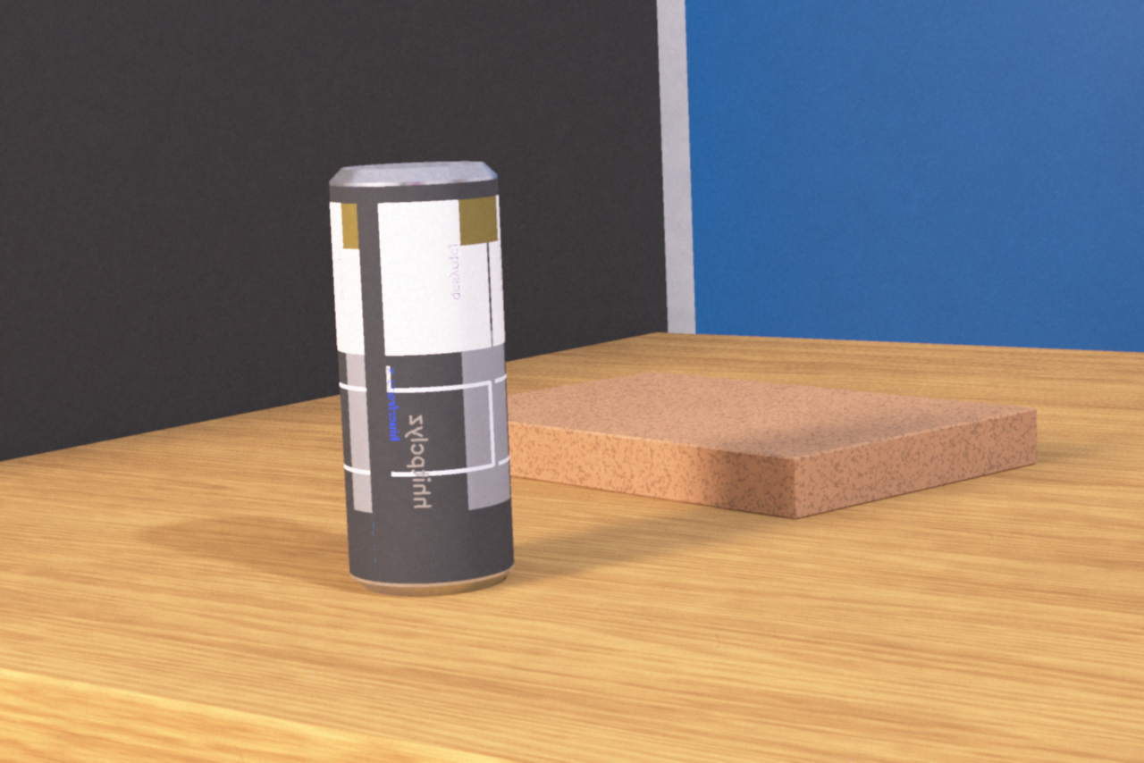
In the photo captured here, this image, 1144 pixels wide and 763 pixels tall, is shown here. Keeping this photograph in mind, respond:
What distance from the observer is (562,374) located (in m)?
1.270

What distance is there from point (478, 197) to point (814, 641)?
0.175 m

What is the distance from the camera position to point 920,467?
887 millimetres

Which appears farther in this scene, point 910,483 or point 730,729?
point 910,483

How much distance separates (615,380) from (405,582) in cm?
34.1

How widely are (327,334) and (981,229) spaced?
3.761ft

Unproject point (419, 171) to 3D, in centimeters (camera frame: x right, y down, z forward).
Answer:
(-4.7, -6.4, 72.5)

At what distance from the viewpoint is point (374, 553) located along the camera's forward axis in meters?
0.743

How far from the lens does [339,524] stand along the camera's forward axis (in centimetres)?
86.8

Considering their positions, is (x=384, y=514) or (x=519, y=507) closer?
(x=384, y=514)

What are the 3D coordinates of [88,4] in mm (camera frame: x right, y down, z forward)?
(-220, -172, 1077)

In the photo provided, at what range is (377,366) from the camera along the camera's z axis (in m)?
0.732

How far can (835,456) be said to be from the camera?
854 millimetres

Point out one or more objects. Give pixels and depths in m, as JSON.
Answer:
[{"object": "box", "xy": [759, 441], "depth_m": 0.877}]

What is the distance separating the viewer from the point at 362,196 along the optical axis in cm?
72.7

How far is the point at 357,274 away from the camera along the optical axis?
73.2 centimetres

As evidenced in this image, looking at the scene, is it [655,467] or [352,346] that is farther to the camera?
[655,467]

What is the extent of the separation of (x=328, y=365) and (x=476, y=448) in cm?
48.9
